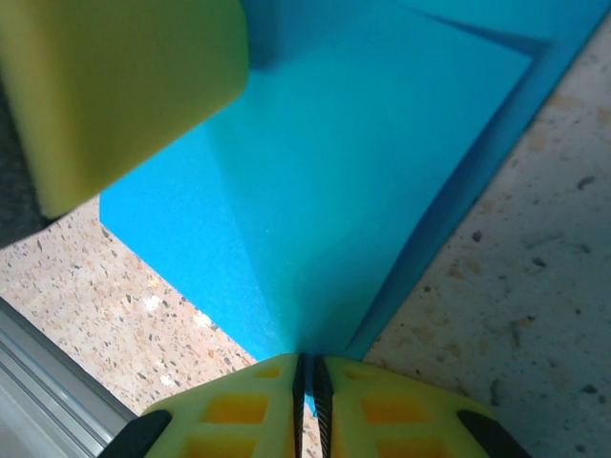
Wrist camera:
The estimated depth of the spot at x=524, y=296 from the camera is 2.4 inches.
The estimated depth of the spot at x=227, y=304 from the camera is 4.1 inches.
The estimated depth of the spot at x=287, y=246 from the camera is 3.3 inches.
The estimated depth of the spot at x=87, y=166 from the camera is 1.6 inches.
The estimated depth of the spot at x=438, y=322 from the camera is 2.8 inches.
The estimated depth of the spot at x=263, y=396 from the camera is 2.7 inches.
